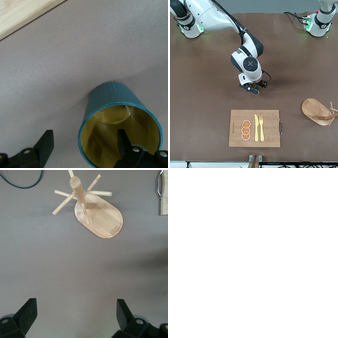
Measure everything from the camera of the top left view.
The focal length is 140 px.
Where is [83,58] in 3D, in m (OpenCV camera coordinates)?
(0.000, -0.038, 0.206)

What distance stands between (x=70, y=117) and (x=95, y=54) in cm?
11.1

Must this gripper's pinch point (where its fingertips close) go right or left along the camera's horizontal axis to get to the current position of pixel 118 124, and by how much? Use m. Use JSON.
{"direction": "right", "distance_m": 0.051}

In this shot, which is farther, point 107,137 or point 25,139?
point 25,139

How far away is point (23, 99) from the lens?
9.20 inches

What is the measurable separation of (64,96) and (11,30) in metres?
0.123

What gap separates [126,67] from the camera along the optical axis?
7.85 inches

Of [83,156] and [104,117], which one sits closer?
[83,156]

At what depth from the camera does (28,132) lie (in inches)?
9.74

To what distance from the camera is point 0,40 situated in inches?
8.22

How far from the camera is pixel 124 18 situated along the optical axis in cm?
18.5

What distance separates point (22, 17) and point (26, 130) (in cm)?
18.3

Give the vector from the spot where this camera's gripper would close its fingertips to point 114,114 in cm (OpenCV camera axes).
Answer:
(4.6, -1.2, 4.4)

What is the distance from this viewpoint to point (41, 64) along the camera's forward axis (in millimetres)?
216

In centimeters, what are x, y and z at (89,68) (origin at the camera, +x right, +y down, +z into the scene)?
(0.9, -2.4, 20.8)

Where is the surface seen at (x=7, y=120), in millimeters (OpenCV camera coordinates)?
(-135, 65, 248)

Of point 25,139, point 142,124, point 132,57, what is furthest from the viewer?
point 25,139

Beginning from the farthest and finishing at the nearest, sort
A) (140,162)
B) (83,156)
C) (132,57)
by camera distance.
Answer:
(132,57) → (83,156) → (140,162)

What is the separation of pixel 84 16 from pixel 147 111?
0.153 meters

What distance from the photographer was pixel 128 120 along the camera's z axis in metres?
0.201

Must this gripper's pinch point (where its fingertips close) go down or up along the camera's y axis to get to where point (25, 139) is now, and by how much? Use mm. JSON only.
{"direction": "down", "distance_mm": 40}

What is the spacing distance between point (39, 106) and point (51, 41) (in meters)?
0.109

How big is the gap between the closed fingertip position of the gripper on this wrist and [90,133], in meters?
0.017

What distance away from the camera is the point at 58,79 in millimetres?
218

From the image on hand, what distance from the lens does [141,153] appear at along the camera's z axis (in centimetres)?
10.1

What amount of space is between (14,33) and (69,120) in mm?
162
